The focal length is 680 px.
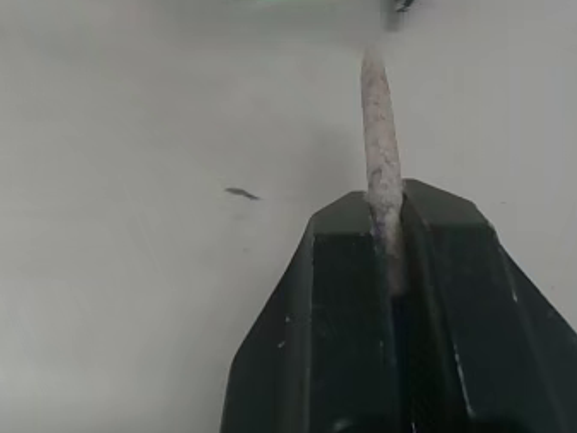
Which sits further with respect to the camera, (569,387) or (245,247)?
(245,247)

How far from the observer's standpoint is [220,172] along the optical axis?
0.437ft

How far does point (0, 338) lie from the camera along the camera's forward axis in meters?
0.11

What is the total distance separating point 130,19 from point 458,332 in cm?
11.4

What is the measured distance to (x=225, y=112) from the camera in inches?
5.54

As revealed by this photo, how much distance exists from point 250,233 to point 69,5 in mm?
69

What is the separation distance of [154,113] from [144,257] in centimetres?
3.2

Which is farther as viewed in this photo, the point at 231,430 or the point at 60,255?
the point at 60,255

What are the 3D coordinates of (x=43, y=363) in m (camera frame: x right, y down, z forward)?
(-0.039, 0.023, 0.113)

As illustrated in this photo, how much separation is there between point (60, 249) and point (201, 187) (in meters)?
0.03

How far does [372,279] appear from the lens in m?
0.07

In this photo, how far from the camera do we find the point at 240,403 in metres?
0.06

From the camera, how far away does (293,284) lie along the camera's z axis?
0.239ft

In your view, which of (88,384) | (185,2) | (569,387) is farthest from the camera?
(185,2)

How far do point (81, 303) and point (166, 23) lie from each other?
0.219ft

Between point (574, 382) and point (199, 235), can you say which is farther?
point (199, 235)

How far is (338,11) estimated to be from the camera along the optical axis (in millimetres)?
157

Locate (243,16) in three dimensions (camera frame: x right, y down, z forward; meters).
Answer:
(-0.010, -0.047, 0.153)

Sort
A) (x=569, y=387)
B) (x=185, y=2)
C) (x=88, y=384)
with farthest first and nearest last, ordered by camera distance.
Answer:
1. (x=185, y=2)
2. (x=88, y=384)
3. (x=569, y=387)

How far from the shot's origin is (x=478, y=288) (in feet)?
0.22

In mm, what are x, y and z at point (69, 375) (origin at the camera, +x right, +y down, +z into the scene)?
(-35, 25, 112)

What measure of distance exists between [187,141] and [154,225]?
20mm

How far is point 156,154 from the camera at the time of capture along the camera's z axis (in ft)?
0.44
